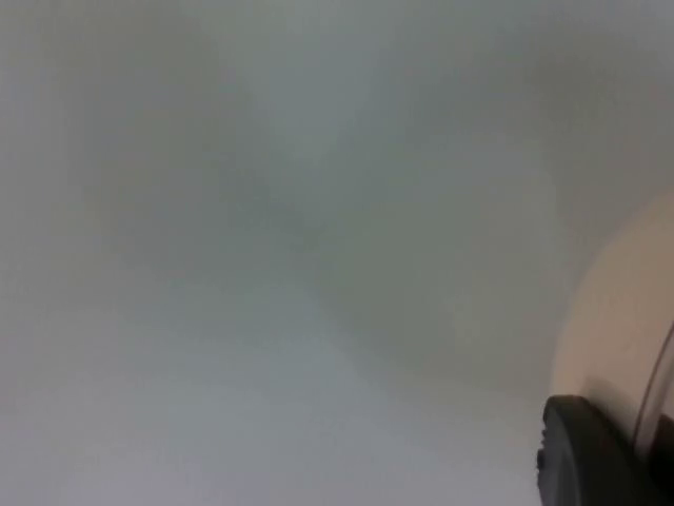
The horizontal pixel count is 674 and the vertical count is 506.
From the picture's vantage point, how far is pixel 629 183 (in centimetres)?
22.1

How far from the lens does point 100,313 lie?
220 mm

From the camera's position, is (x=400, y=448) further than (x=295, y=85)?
Yes

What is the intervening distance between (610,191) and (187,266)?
14.5 centimetres

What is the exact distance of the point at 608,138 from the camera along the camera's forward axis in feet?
0.716

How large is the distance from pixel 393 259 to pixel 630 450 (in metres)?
0.130

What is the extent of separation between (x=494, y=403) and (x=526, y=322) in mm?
32

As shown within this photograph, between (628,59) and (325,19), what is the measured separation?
0.328 feet

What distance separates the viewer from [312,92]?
0.210 meters

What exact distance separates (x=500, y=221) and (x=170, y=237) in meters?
0.111

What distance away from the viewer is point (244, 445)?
9.10 inches

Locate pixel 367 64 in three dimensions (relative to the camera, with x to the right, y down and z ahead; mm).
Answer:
(8, -65, 210)

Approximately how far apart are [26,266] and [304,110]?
0.106m

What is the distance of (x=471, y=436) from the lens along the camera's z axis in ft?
0.768

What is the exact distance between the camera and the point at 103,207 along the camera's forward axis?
21.4 centimetres

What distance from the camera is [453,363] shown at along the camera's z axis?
22.9cm

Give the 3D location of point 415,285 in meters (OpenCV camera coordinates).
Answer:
(0.026, 0.007, 0.222)

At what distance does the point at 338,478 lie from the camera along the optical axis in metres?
0.235

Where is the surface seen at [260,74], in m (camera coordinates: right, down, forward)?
(-0.026, -0.061, 0.208)
